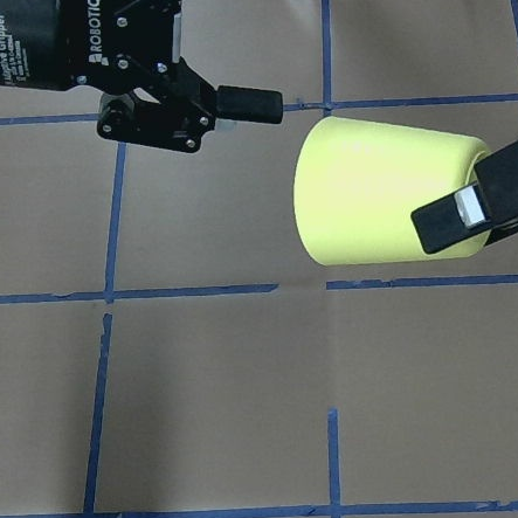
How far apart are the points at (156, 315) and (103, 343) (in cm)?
6.3
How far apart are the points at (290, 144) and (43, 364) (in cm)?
37.3
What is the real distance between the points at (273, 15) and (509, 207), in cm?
79.6
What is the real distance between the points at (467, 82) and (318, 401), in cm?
43.5
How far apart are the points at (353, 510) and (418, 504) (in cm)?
6.2
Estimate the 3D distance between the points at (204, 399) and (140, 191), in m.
0.268
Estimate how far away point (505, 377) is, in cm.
83.1
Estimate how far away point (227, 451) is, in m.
0.812
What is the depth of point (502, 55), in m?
0.995
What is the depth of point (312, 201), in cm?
40.6
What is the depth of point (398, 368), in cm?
83.8
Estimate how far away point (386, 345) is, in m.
0.853
